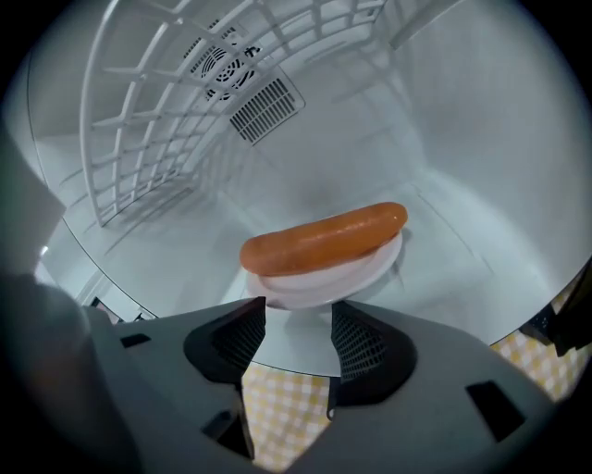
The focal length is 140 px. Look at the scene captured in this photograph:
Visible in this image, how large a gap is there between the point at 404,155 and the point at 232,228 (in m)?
0.272

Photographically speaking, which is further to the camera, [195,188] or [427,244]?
[195,188]

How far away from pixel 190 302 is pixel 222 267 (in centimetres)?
6.6

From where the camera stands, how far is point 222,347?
50 millimetres

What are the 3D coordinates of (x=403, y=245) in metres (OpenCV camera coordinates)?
(0.086, 0.009, 0.097)

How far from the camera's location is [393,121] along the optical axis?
0.116 metres

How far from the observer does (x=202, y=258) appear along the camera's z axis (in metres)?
0.173

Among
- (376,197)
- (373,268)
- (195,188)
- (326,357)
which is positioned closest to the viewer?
(326,357)

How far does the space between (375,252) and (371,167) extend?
0.109 meters

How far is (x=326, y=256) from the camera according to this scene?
0.413ft

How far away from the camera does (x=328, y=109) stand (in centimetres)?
12.4

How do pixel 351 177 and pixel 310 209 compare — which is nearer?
pixel 351 177

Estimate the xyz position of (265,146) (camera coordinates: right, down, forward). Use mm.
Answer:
(-40, -112, 161)

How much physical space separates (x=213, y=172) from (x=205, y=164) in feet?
0.057

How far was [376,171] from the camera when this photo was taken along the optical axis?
15.6 centimetres

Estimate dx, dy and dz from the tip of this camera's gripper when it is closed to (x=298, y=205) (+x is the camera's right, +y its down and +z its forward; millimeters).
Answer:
(8, -96, 99)

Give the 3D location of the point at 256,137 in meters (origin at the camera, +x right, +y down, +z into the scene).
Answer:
(-0.052, -0.124, 0.155)

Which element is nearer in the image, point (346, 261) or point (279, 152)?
point (346, 261)

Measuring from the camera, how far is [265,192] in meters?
0.201

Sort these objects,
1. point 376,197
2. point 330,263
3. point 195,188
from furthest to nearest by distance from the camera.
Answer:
1. point 195,188
2. point 376,197
3. point 330,263

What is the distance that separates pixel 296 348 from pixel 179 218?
210mm

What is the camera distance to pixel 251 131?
15.1 cm

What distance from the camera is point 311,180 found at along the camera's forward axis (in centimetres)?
18.1

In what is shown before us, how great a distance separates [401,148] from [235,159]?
0.220m

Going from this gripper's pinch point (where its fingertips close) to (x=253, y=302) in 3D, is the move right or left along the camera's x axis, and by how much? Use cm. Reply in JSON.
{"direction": "left", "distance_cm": 2.2}

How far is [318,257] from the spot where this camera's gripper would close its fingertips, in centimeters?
4.5

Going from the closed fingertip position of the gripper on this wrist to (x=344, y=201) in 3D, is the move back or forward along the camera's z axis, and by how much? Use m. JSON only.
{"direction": "forward", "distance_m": 0.080}
